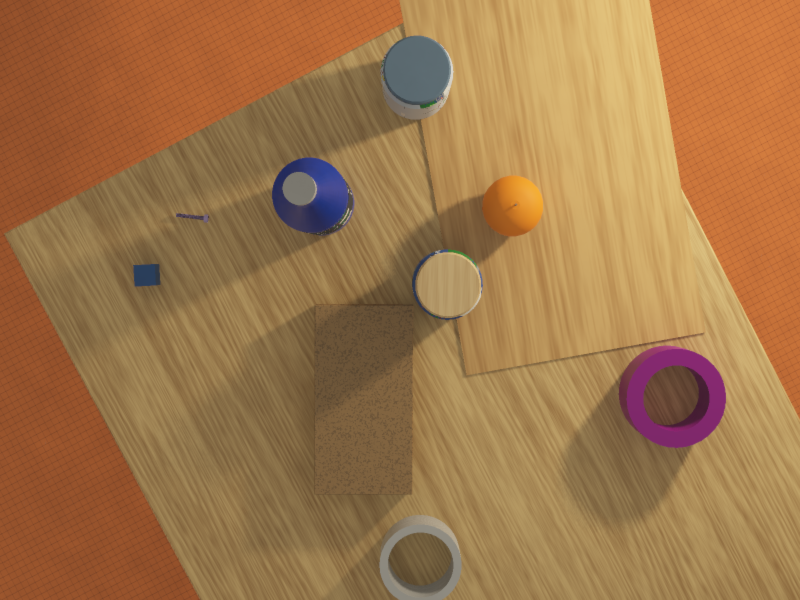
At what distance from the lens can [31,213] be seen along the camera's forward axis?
6.754ft

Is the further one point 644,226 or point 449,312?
point 644,226

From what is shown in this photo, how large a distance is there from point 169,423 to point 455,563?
0.375m

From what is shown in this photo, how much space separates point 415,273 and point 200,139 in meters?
0.308

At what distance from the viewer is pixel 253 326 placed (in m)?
1.348

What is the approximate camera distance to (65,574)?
208.5cm

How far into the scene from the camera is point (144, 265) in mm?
1321

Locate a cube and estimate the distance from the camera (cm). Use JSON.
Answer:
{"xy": [146, 275], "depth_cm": 132.1}

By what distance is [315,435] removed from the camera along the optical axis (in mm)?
1319

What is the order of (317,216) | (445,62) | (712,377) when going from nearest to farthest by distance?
1. (317,216)
2. (445,62)
3. (712,377)

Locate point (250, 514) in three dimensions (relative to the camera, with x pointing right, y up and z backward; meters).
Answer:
(-0.178, -0.256, -1.357)

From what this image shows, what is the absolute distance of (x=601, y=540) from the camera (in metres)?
1.358

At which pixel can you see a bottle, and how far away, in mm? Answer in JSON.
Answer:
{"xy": [312, 197], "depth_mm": 1042}

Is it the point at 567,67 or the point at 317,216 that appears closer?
the point at 317,216

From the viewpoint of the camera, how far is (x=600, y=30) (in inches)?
52.41

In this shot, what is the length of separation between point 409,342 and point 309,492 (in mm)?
220

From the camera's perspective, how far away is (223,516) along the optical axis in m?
1.357

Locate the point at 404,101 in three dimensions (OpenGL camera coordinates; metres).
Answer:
(0.005, 0.212, -1.215)

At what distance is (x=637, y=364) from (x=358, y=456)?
33.9 cm
